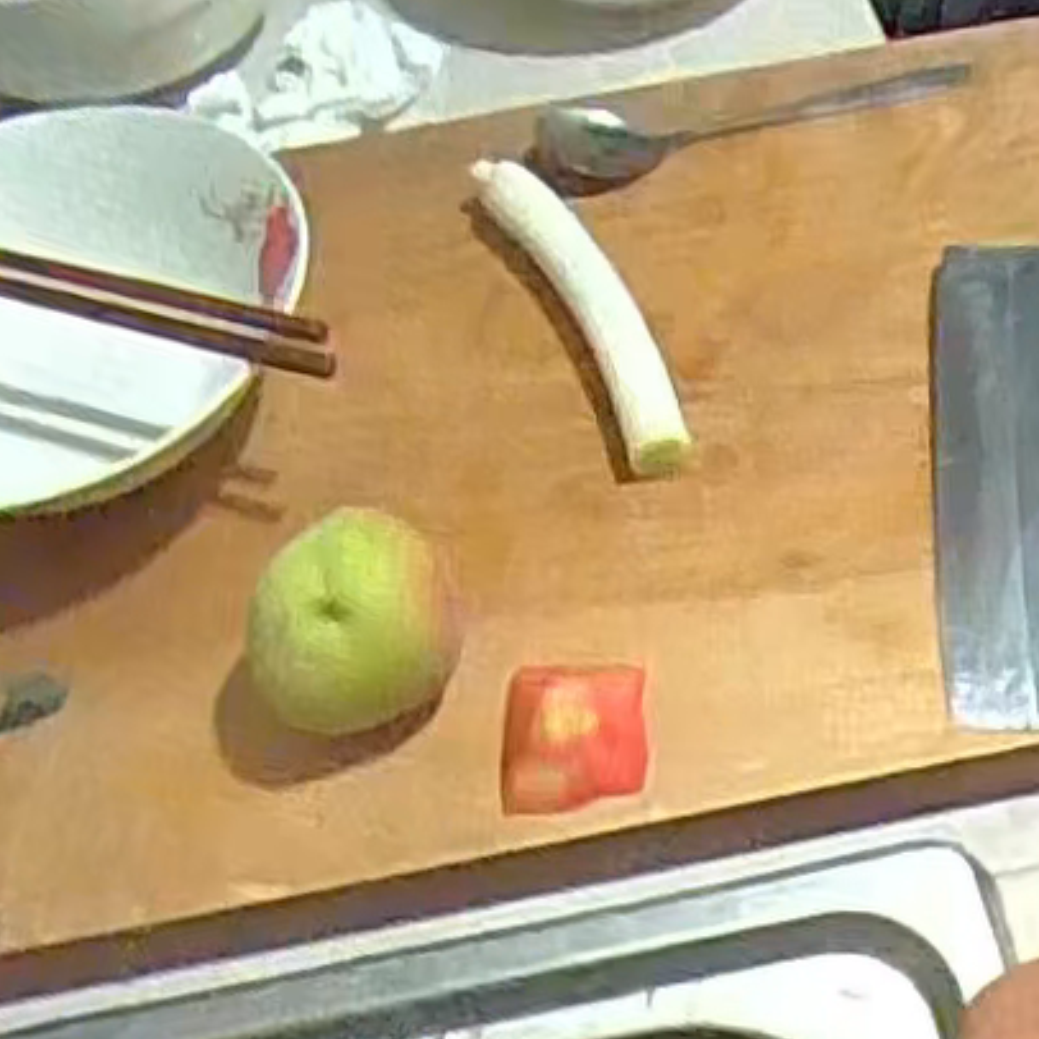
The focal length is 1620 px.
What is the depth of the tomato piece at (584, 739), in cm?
45.8
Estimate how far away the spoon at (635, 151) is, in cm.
62.2
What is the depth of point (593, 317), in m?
0.54
